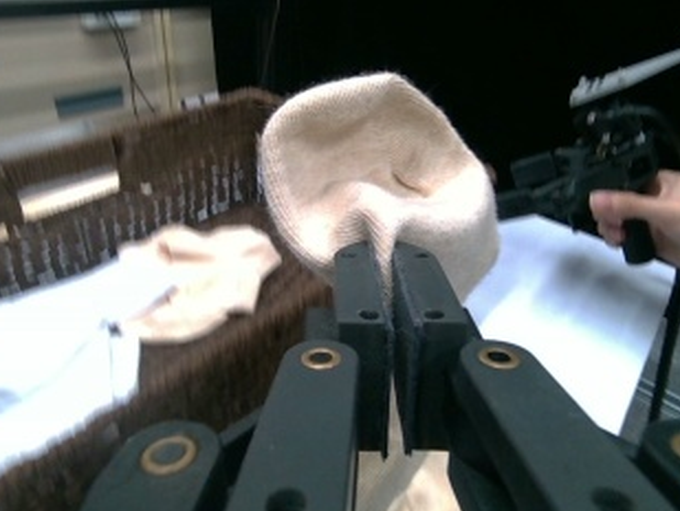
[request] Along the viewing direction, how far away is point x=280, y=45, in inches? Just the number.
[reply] 60.4
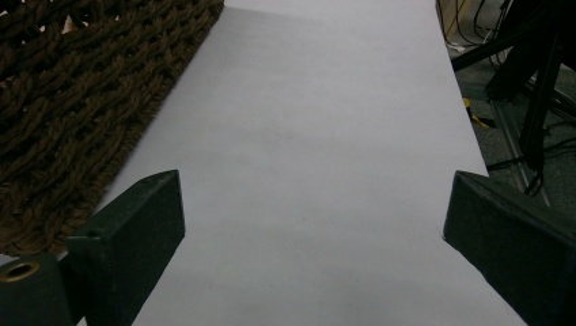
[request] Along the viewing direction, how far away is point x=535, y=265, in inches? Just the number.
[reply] 2.5
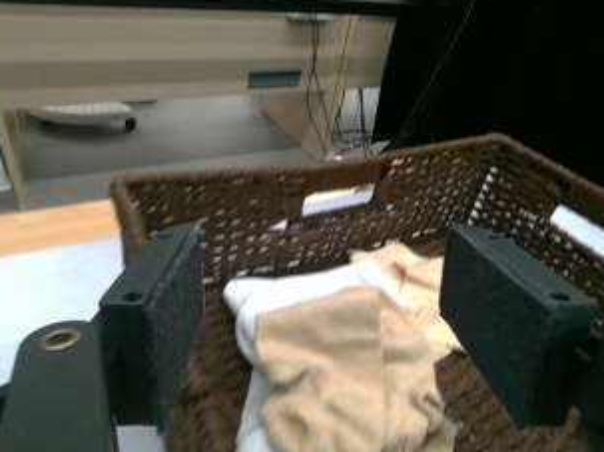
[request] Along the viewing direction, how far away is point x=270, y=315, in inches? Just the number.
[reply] 11.3
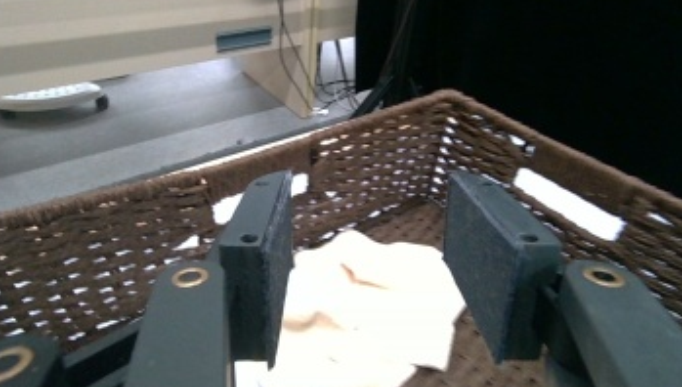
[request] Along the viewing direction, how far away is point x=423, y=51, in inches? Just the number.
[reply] 61.9
